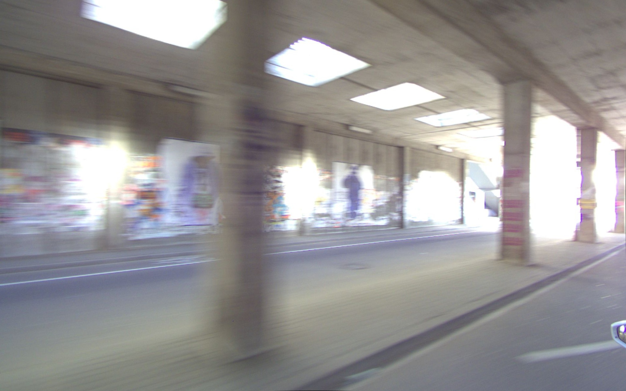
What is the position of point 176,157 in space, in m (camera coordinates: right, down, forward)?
(-4.53, -1.25, 10.48)

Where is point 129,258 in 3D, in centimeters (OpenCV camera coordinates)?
(-490, 155, 846)

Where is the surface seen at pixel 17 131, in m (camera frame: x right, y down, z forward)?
(-7.46, -1.59, 8.04)

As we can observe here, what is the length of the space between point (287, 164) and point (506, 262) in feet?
28.1

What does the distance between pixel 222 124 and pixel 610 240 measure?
50.6 feet

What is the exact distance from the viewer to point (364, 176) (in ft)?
53.8

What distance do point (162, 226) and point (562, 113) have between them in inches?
509

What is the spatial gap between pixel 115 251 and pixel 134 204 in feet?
5.04

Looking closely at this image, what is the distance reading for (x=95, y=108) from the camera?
9098 millimetres

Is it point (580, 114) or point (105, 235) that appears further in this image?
point (580, 114)

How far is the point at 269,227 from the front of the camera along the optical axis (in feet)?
9.76

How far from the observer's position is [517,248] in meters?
7.31

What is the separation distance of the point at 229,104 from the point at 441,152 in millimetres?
20243

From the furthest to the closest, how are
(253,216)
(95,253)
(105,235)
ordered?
(105,235)
(95,253)
(253,216)

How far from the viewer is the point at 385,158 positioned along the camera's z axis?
17.5 m

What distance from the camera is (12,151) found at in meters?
7.99

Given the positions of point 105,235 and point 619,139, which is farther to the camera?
point 619,139

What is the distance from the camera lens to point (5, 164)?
7.92 metres

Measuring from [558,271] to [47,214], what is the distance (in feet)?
40.9

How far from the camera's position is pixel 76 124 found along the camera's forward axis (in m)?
8.80

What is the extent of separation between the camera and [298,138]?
13.6 m

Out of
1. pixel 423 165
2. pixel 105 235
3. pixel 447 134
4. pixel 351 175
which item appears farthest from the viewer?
pixel 423 165

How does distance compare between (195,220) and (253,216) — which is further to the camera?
(195,220)
